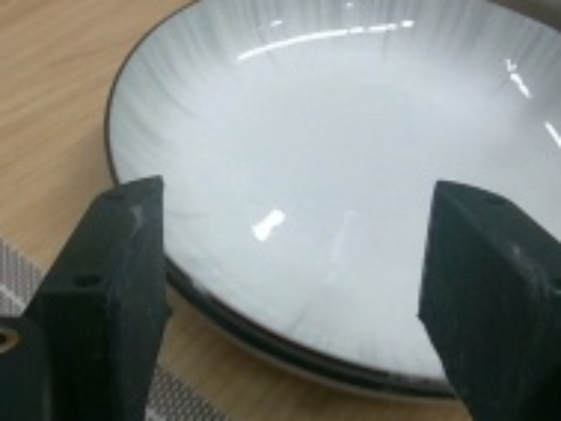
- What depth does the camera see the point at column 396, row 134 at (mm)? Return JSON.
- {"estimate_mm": 246}
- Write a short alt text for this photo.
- A shiny, pale round dish with a dark rim sits on a wooden surface, seen between two dark gripper fingers.
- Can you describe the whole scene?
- A glossy, pale dish with a dark rim rests on a light wood surface, with bright reflections on its glaze. Two dark gripper fingers reach in from the left and right, and a grey woven material shows at the lower left.
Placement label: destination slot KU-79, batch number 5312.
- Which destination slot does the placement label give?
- The label gives the destination slot as KU-79.
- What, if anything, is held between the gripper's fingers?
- Nothing; the gripper is open
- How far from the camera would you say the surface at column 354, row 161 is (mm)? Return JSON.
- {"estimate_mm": 235}
